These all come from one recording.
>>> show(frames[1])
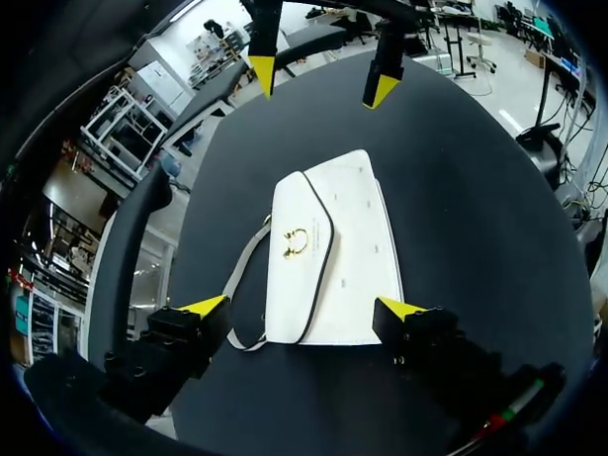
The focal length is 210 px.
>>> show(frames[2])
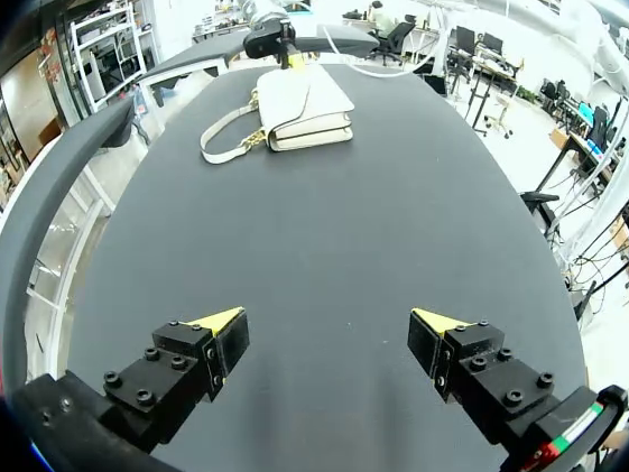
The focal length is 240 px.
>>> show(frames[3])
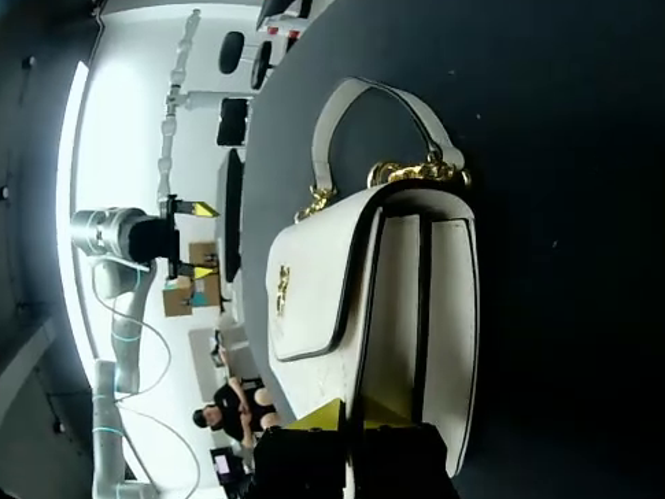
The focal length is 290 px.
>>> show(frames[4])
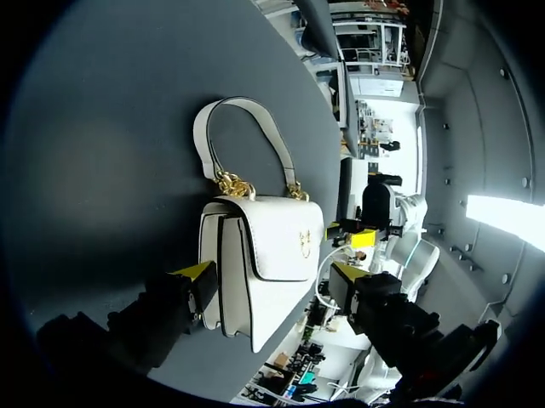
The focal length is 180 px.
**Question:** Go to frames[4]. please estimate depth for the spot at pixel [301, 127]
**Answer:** 31.6 centimetres

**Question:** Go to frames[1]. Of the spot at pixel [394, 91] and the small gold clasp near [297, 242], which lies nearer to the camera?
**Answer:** the small gold clasp near [297, 242]

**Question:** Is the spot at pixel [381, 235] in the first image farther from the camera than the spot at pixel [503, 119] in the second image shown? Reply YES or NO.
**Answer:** NO

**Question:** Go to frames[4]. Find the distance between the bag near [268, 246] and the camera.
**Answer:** 13.5 centimetres

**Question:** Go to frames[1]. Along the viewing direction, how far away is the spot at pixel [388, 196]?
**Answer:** 25.2 centimetres

